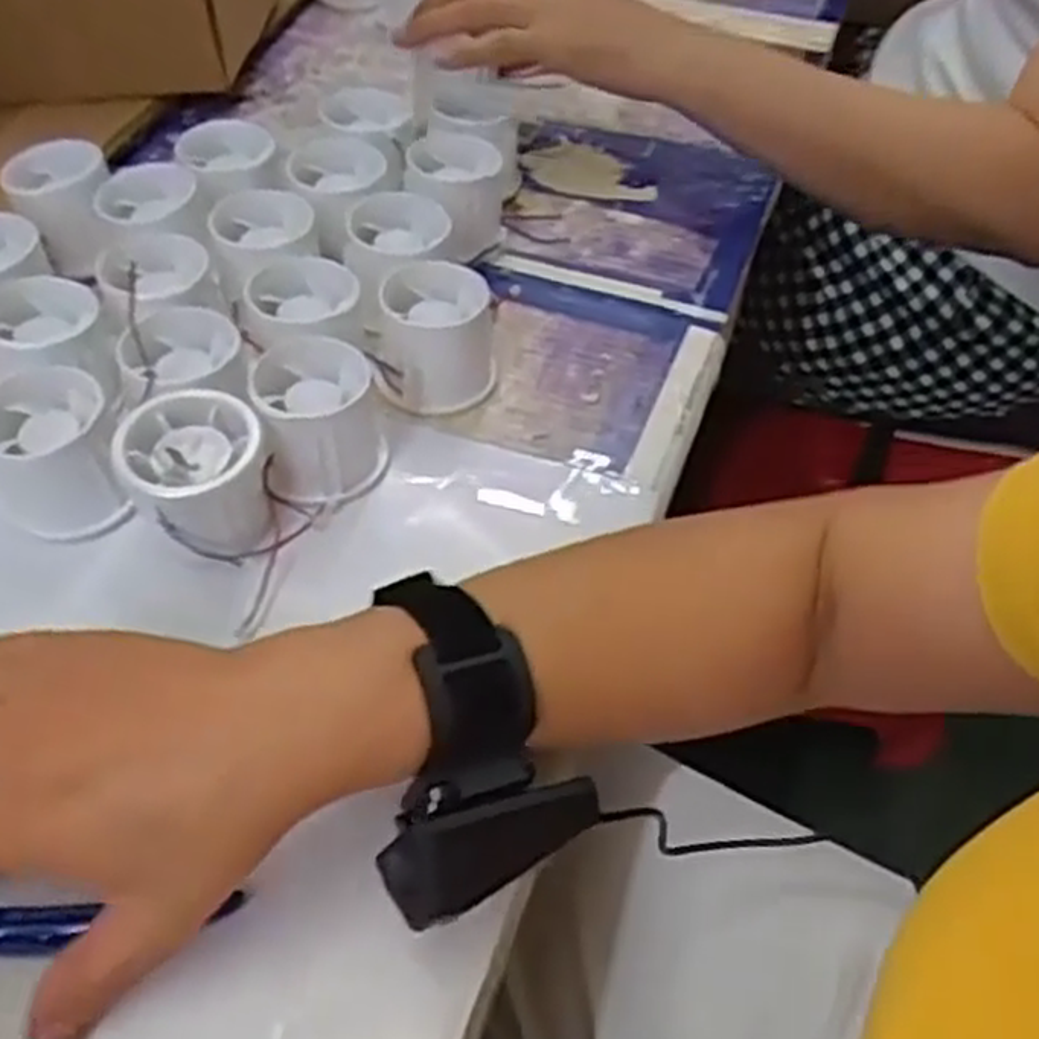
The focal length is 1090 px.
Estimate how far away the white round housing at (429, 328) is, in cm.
51.5
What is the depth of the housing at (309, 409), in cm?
47.4
